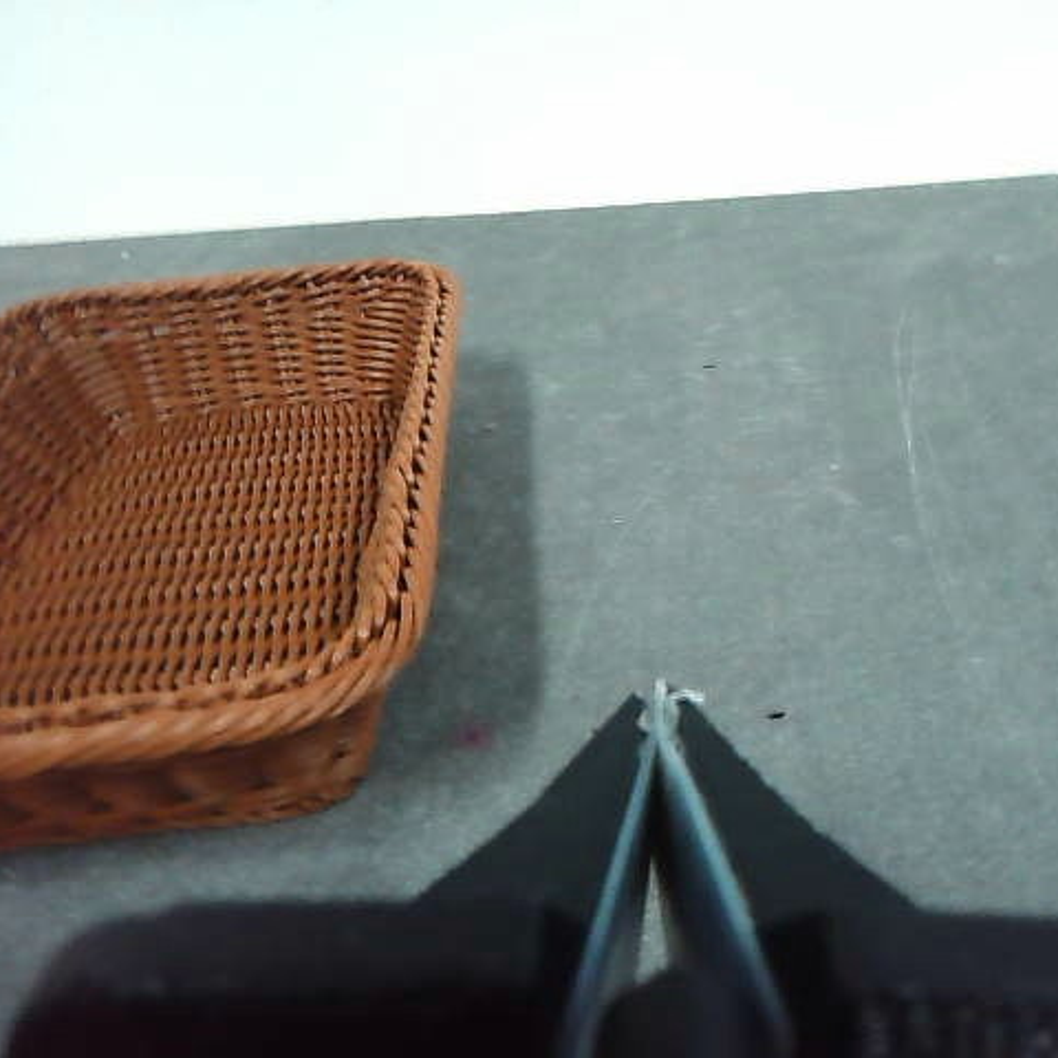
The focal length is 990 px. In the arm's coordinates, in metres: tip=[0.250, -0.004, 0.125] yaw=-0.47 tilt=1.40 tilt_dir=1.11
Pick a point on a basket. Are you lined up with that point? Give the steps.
Basket: pixel (397, 598)
Where the gripper would land if lowered straight down: below the picture
Gap right in the picture ≈ -0.068 m
Gap up in the picture ≈ 0.099 m
Picture right, in the arm's axes = (cos(yaw), sin(yaw)) = (cos(-0.47), sin(-0.47)) = (0.892, -0.453)
Picture up, in the arm's axes = (-sin(yaw), cos(yaw)) = (0.453, 0.892)
Move = gap right × picture right + gap up × picture up = -0.068 × (0.892, -0.453) + 0.099 × (0.453, 0.892) = (-0.016, 0.119) m
New position = tip + move = (0.250, -0.004) + (-0.016, 0.119) = (0.234, 0.115) m
Distance to move = √((-0.016)² + 0.119²) = 0.120 m
Lined up (within 0.02 m)? 0.120 ≥ 0.02, so no
